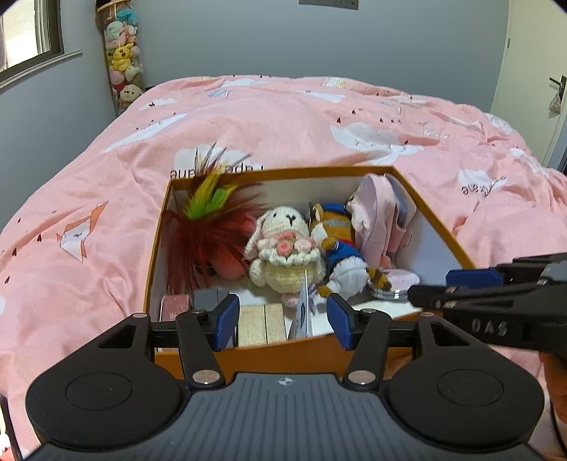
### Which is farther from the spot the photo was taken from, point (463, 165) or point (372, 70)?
Point (372, 70)

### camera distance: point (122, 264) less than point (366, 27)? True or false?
True

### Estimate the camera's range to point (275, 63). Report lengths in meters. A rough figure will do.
1.58 m

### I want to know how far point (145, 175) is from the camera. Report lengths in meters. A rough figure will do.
0.41 m

